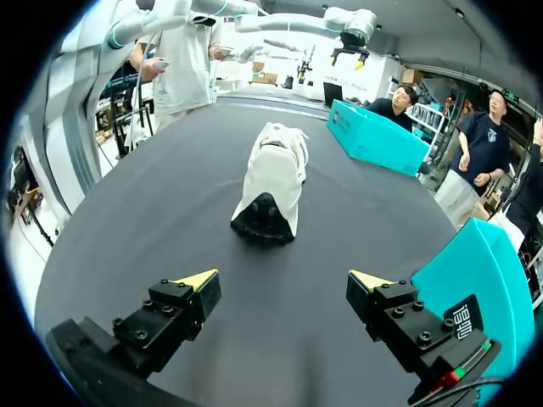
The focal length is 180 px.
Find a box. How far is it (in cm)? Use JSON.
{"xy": [372, 139], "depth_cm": 46.4}
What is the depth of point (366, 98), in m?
3.722
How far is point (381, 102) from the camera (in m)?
1.256
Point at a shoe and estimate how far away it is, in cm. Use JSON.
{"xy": [265, 216], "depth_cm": 20.0}
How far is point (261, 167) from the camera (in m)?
0.181
